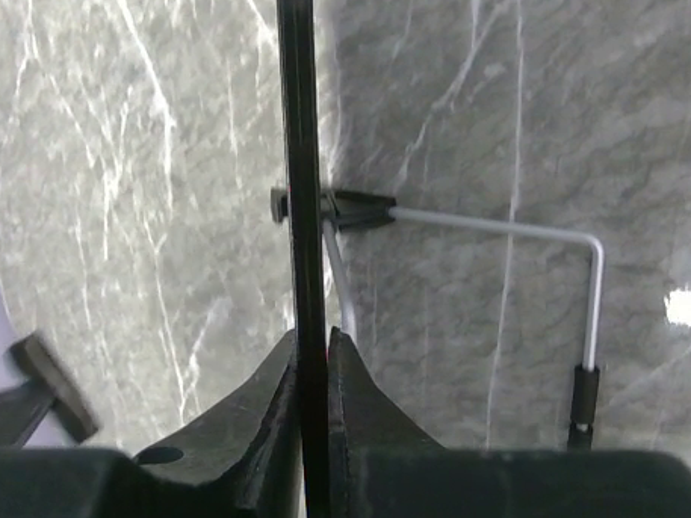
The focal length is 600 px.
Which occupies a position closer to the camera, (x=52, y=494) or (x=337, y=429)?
(x=52, y=494)

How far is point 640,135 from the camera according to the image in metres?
0.22

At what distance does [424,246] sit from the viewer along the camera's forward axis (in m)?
0.30

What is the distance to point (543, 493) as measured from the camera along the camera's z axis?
33 millimetres

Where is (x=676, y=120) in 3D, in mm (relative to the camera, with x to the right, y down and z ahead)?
(119, -50, 214)

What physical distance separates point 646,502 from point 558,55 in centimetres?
23.1

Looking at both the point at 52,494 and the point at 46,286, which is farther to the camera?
the point at 46,286

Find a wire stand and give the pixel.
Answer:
(495, 224)

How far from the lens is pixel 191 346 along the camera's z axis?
0.47 metres

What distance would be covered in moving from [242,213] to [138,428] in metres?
0.32

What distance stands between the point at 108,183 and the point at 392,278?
0.28 meters

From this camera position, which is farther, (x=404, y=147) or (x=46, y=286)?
(x=46, y=286)

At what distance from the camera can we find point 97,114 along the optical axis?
462 millimetres

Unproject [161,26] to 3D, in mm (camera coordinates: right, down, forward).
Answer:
(-119, -150, 382)

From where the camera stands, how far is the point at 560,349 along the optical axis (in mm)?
269

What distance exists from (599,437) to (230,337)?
0.856 ft

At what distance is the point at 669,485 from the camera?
0.110ft

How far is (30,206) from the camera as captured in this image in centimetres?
59.2
